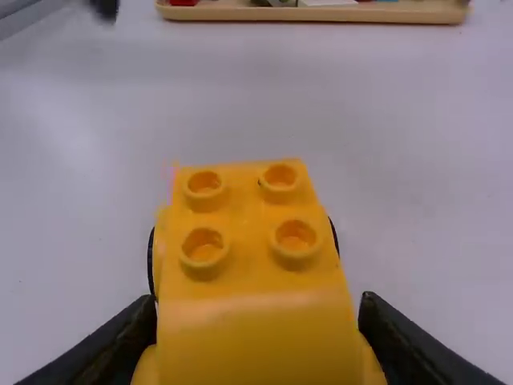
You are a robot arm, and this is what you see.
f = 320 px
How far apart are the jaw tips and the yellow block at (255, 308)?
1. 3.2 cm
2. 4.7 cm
1. 3.2 cm
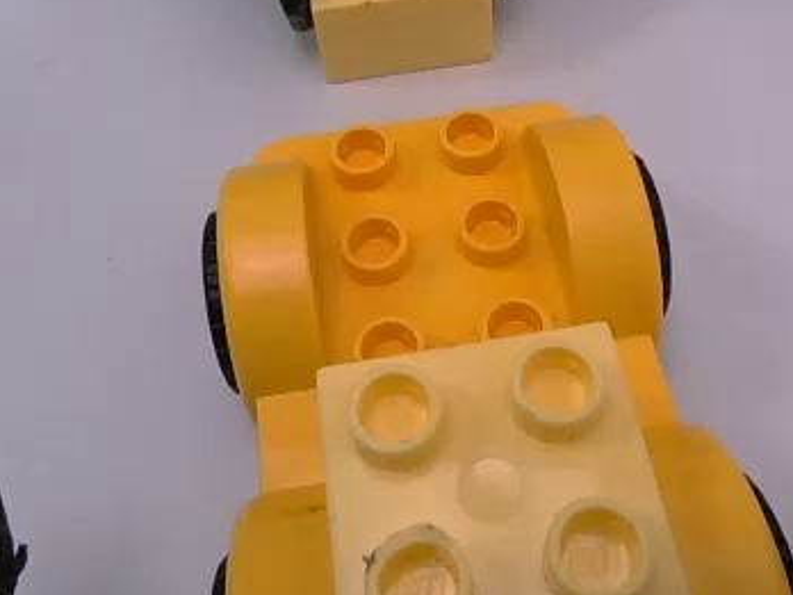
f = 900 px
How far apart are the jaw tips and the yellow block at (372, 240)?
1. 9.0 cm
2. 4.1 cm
2. 4.1 cm
